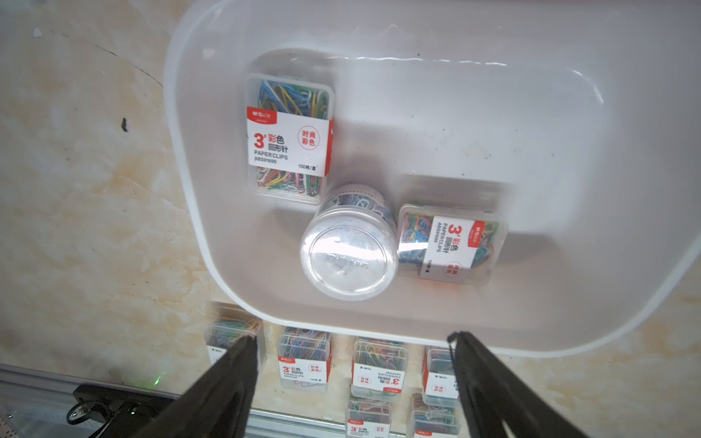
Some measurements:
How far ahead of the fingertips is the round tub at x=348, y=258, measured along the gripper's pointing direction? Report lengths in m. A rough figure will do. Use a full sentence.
For the fingertips to be even with the round tub at x=348, y=258, the arm must advance 0.06m.
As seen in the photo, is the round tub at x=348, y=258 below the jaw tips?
No.
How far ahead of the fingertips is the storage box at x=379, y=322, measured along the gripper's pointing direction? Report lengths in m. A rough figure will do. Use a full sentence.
For the fingertips to be even with the storage box at x=379, y=322, the arm must advance 0.05m.
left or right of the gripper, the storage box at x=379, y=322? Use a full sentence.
The side of the gripper that the storage box at x=379, y=322 is on is the right.
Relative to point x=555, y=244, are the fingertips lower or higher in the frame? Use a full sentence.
The fingertips are lower in the frame.
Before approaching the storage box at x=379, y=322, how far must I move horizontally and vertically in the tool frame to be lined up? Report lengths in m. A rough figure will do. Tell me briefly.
Shift 0.02m to the right and 0.04m down.
